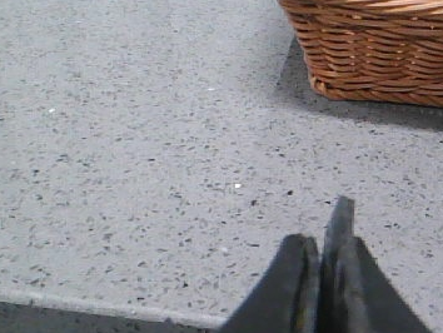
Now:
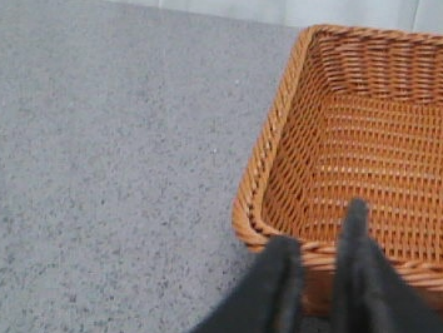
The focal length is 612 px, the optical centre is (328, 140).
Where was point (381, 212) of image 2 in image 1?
hidden
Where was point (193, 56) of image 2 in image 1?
out of view
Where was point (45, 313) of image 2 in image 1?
[46, 86]
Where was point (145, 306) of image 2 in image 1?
[157, 87]
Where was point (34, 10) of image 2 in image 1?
out of view
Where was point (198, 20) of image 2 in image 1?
out of view
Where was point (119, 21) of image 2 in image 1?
out of view
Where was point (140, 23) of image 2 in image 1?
out of view
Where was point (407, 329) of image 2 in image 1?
on the gripper
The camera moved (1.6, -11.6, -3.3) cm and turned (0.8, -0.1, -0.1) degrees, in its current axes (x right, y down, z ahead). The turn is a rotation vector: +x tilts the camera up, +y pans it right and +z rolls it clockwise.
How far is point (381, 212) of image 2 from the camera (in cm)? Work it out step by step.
Same point in image 1: hidden, so can't triangulate
Estimated depth ≈ 43.2 cm
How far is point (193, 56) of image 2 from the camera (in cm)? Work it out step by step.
Same point in image 1: out of view, so can't triangulate
Estimated depth ≈ 65.8 cm
